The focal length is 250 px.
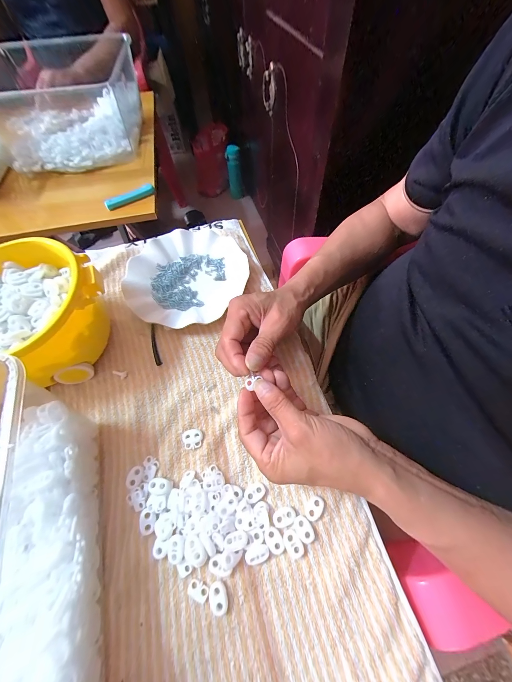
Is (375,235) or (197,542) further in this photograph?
(375,235)

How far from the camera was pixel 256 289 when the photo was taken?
38.1 centimetres

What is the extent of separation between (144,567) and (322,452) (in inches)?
7.97

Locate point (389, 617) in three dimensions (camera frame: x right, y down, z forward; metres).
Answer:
(0.113, 0.235, 0.214)

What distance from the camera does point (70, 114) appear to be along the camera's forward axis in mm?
631

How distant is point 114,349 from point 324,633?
36.9 cm

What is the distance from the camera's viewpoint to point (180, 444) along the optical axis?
0.285 m

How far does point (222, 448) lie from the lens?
282 mm

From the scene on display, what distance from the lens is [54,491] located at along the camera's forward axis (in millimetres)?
213

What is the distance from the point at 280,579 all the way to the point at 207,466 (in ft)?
0.387

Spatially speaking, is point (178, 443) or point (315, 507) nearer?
point (315, 507)

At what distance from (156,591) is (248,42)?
1.290m

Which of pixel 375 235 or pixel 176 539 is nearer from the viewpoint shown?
pixel 176 539

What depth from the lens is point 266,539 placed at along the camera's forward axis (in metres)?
0.239

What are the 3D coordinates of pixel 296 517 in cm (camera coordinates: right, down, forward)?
(4.0, 17.3, 24.7)

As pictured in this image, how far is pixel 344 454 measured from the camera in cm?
19.7

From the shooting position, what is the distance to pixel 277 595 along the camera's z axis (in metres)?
0.224

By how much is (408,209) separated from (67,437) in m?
0.450

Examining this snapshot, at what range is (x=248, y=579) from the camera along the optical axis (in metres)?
0.231

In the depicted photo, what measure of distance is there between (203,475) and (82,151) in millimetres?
685

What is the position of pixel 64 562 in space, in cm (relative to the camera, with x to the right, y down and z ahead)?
(-15.4, 17.8, 20.3)
